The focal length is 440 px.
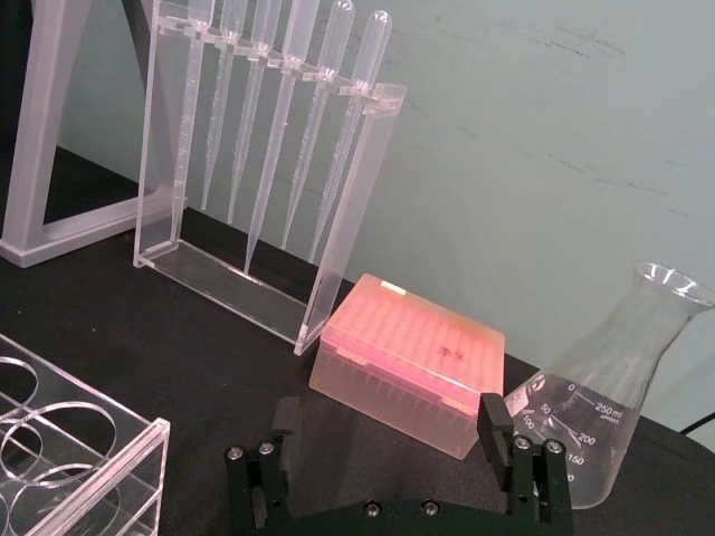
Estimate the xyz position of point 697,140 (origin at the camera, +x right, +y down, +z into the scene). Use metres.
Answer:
(0.406, -0.154, 0.519)

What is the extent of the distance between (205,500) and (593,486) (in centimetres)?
21.6

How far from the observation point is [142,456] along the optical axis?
14.4 centimetres

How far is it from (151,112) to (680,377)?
0.75 m

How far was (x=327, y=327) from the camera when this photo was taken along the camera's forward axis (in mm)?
275

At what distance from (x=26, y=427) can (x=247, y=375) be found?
11.8 centimetres

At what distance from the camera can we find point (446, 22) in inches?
21.98

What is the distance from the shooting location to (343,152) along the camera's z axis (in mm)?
278

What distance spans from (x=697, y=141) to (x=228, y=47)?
0.55m

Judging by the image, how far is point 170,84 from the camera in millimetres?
290

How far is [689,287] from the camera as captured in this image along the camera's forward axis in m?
0.23

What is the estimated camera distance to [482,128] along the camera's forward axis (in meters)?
0.59

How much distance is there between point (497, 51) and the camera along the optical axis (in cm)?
55.1

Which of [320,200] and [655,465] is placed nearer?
[655,465]

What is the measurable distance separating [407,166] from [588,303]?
33.5 cm

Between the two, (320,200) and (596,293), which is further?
(320,200)

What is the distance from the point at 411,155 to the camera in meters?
0.64

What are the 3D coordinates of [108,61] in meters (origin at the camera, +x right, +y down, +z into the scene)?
(-0.436, -0.365, 0.767)

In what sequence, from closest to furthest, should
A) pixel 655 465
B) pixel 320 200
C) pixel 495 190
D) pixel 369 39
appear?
1. pixel 369 39
2. pixel 655 465
3. pixel 495 190
4. pixel 320 200

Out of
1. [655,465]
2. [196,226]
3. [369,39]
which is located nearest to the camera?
[369,39]

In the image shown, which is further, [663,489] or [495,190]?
[495,190]

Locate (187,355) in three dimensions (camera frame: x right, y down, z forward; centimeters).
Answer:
(-11.2, 5.7, 28.9)

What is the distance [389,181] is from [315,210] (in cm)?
14.6
